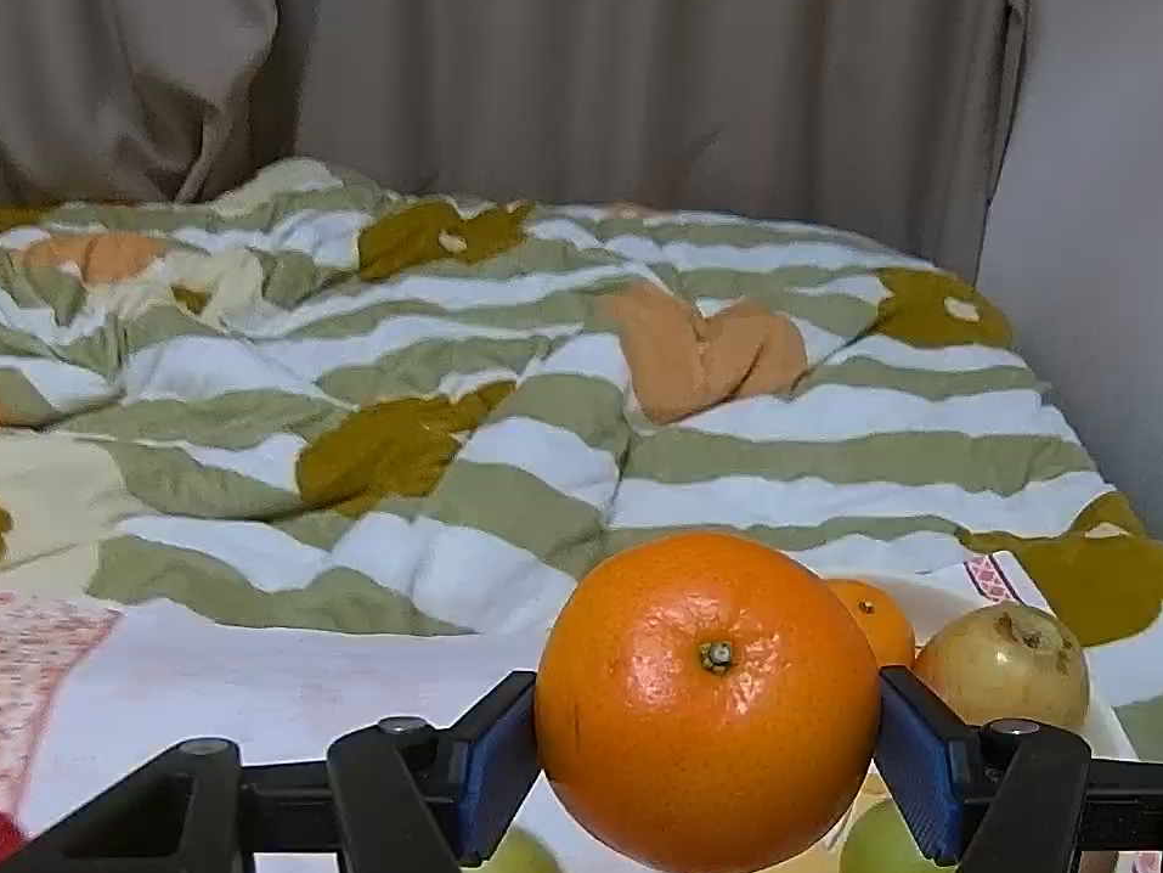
(1) With the gripper opened to 90 mm, will the large orange at <707, 691> fit between the fingers?
a. Yes
b. No
Solution: a.
(2) How much distance separates the camera from the large orange at <707, 691>?
a. 64 mm
b. 242 mm
c. 125 mm
d. 33 mm
Solution: c.
